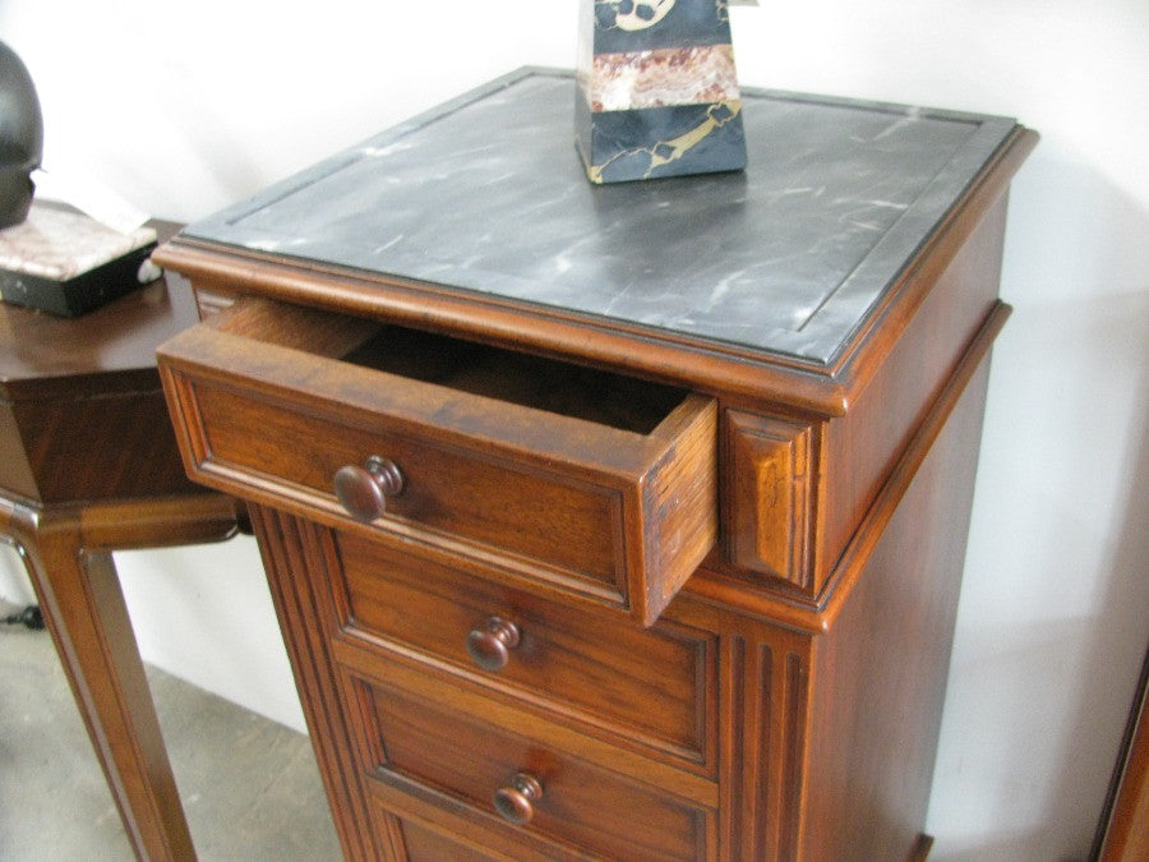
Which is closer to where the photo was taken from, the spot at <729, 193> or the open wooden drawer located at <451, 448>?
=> The open wooden drawer located at <451, 448>
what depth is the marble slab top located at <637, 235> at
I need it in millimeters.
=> 1176 mm
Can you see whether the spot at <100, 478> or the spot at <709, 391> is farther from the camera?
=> The spot at <100, 478>
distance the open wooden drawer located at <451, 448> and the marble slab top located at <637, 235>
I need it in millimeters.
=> 214 mm
